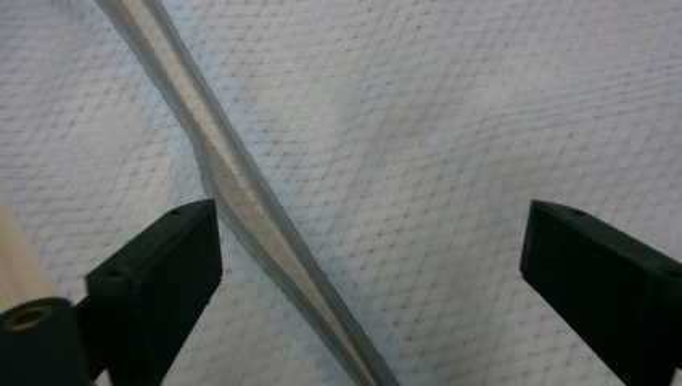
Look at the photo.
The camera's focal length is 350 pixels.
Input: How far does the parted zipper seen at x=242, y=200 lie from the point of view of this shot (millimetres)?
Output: 139
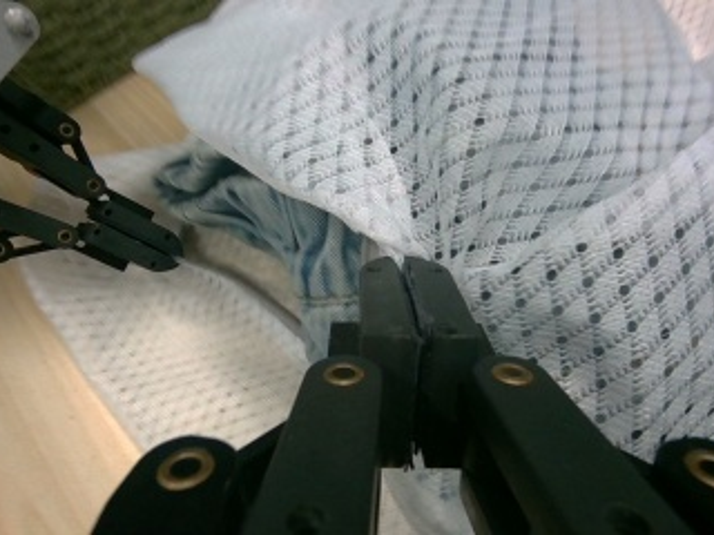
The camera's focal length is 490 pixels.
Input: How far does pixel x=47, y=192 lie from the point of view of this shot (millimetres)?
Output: 253
